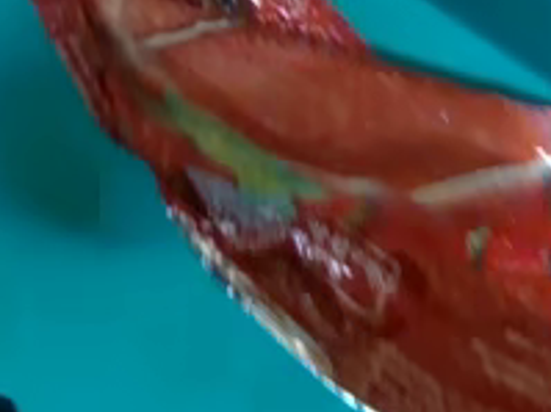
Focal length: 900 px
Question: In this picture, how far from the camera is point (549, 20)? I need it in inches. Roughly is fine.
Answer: Roughly 5 in.

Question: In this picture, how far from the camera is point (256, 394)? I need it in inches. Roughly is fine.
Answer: Roughly 5 in.

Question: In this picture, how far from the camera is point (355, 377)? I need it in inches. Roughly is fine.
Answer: Roughly 4 in.

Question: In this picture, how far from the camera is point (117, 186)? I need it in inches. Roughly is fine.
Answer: Roughly 5 in.

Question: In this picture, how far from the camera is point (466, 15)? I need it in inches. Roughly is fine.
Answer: Roughly 5 in.

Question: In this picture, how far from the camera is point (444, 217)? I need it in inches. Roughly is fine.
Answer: Roughly 4 in.

